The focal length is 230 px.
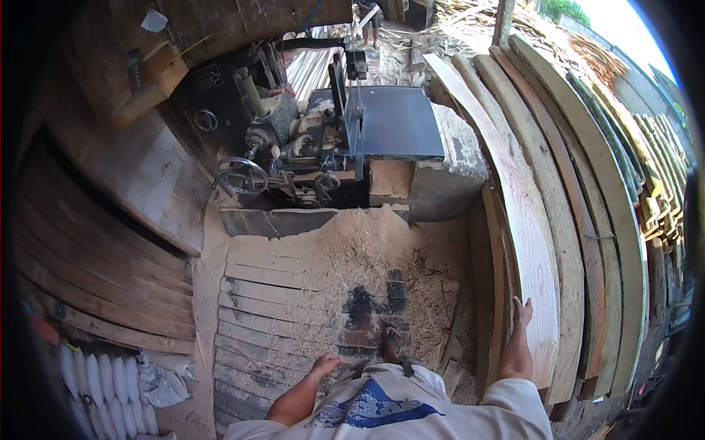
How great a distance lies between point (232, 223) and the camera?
5.325 feet

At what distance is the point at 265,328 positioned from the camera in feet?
4.586

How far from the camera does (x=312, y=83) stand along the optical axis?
9.222 ft

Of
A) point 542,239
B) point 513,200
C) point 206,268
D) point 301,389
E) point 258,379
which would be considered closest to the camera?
point 301,389

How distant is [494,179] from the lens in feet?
3.444

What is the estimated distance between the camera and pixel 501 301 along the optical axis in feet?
2.605

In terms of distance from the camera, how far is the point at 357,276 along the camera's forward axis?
5.032 ft

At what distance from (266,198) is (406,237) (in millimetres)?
1140

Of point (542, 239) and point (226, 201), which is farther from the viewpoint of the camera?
point (226, 201)

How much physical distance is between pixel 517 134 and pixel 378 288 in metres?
1.466

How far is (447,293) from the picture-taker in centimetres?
140.9

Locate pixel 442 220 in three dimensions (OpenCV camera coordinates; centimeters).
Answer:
(61.2, 0.7, 153.3)

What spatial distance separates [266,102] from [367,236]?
1.035 meters

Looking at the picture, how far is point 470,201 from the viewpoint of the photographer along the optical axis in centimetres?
129.0

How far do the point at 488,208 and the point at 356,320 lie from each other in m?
1.079

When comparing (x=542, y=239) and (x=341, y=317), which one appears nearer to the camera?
(x=542, y=239)

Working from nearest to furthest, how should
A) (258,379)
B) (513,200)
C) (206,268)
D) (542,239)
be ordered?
(542,239) < (513,200) < (258,379) < (206,268)

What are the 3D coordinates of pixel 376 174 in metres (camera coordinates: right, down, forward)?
(0.115, -0.270, 1.316)

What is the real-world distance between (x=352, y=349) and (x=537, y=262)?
119.8cm

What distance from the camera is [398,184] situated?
1.349 meters

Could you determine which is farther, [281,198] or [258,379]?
[281,198]

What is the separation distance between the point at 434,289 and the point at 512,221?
2.495 feet

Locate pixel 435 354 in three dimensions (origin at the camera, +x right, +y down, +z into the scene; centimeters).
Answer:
(51.8, 88.4, 122.7)
